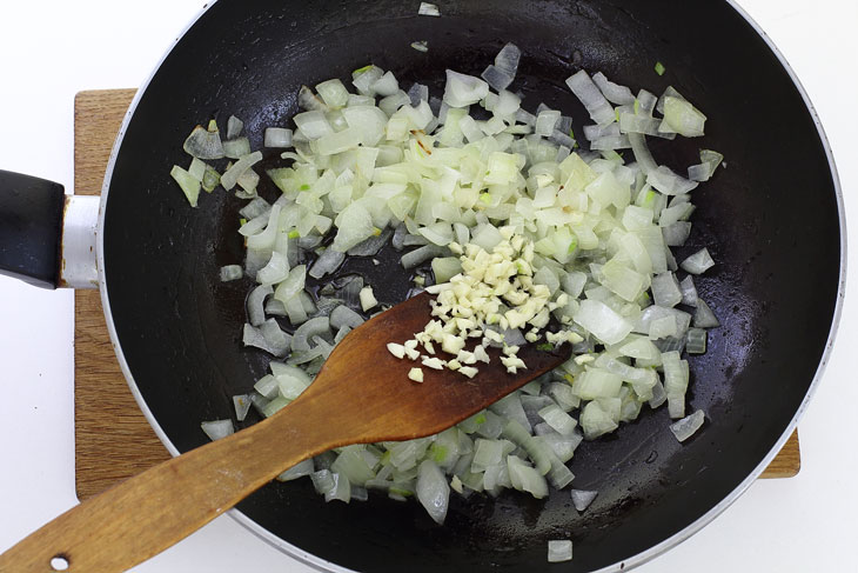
[INFO] the wooden cutting board major axis length: 0.28 m
[INFO] gripper opening for the diced onion piece located at (433, 491): 0.01 m
[INFO] est. length of the diced onion piece located at (433, 491): 0.02 m
[INFO] viewer distance to the diced onion piece located at (433, 491): 0.45 m
